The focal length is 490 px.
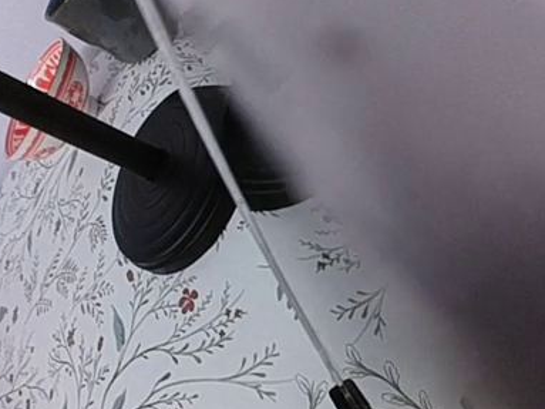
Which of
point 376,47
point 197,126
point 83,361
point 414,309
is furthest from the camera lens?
point 83,361

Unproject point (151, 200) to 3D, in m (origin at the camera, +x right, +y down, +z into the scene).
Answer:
(-0.067, -0.003, 0.264)

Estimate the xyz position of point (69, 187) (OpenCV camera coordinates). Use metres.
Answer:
(-0.180, -0.016, 0.404)

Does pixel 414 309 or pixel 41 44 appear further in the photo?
pixel 41 44

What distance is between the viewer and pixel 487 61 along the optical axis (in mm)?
168

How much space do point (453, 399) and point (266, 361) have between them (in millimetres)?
82

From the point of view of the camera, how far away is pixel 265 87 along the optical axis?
255mm

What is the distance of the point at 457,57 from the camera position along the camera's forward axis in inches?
7.03

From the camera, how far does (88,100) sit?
401 mm

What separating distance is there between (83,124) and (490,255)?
0.19m

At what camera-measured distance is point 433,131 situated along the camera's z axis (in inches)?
6.91

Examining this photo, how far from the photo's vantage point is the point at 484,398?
131 mm

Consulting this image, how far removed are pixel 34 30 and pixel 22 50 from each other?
0.100 feet

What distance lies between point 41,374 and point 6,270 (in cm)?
17.8

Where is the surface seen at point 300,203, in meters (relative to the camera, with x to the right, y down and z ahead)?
(0.012, -0.001, 0.209)

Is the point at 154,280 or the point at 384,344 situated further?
the point at 154,280

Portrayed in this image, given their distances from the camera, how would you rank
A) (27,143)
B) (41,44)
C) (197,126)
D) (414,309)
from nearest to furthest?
(414,309) → (197,126) → (27,143) → (41,44)

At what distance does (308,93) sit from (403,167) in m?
0.07

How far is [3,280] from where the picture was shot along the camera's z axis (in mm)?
472

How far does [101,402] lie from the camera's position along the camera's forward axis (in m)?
0.27

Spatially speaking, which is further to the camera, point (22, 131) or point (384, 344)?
point (22, 131)

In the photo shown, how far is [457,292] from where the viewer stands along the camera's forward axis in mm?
149

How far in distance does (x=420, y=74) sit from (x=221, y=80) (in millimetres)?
135
